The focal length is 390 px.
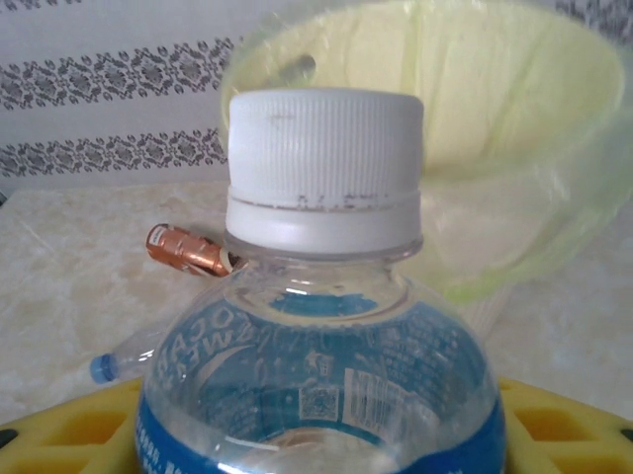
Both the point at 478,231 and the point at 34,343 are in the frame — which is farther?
the point at 34,343

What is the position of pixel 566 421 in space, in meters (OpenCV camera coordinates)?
(0.045, 0.032, 0.069)

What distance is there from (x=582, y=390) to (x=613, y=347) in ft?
0.220

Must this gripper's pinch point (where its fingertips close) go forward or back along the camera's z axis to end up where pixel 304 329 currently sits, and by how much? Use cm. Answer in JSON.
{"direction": "back", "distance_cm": 2.3}

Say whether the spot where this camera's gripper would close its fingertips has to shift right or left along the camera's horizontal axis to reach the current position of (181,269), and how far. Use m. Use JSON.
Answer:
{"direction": "left", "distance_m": 0.189}

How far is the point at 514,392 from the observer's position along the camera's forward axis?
0.255 feet

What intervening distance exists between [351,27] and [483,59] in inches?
4.92

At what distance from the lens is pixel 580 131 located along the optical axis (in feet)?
0.613

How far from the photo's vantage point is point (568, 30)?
0.278m

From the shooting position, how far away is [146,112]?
0.608m

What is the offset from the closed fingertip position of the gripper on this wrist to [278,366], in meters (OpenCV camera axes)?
(-0.007, -0.014, -0.026)

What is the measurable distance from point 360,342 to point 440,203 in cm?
12.5

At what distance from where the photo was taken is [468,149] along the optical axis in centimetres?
41.4

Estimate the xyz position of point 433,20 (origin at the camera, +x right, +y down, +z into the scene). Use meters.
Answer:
(0.108, -0.204, 0.356)

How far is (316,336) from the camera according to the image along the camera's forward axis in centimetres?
7.0

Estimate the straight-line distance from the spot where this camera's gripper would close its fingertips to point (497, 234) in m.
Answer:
0.148

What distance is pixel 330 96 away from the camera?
64mm

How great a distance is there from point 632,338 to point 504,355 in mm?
136

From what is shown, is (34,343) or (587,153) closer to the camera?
(587,153)

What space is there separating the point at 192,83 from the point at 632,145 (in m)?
0.532

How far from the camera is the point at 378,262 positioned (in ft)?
0.235

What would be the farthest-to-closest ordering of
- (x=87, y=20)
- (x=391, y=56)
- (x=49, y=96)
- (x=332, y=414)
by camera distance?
(x=49, y=96)
(x=87, y=20)
(x=391, y=56)
(x=332, y=414)

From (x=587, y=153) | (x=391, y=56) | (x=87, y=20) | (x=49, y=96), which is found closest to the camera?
(x=587, y=153)

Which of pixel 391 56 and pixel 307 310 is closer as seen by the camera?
pixel 307 310

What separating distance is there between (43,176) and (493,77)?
784 mm

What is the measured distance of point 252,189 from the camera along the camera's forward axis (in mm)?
69

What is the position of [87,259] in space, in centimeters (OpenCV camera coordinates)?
(-36.7, 2.9, 61.8)
